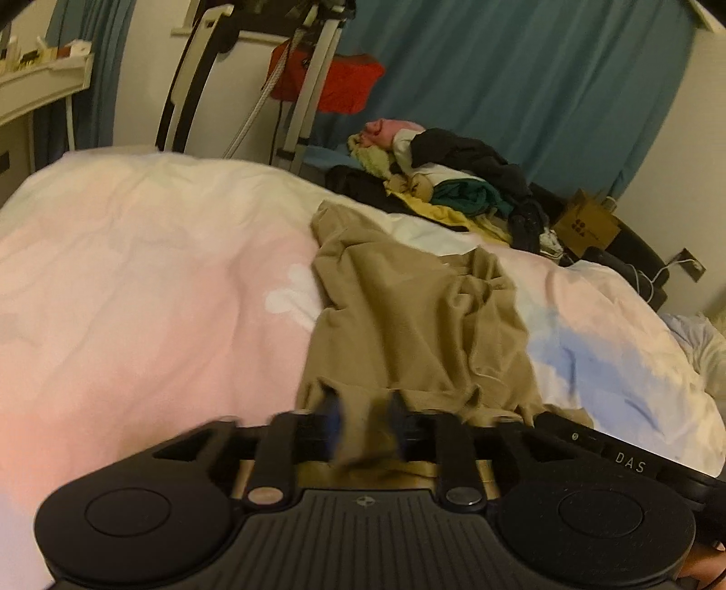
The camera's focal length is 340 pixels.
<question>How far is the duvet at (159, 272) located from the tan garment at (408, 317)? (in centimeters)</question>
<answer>20.2 cm</answer>
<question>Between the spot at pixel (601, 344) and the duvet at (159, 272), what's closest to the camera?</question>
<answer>the duvet at (159, 272)</answer>
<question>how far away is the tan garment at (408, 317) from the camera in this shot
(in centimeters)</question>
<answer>21.3 cm</answer>
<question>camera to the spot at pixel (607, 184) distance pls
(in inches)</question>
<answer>57.5 in</answer>
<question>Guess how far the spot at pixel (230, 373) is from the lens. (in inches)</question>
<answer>8.2 in</answer>
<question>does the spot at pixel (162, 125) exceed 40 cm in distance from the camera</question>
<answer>yes</answer>
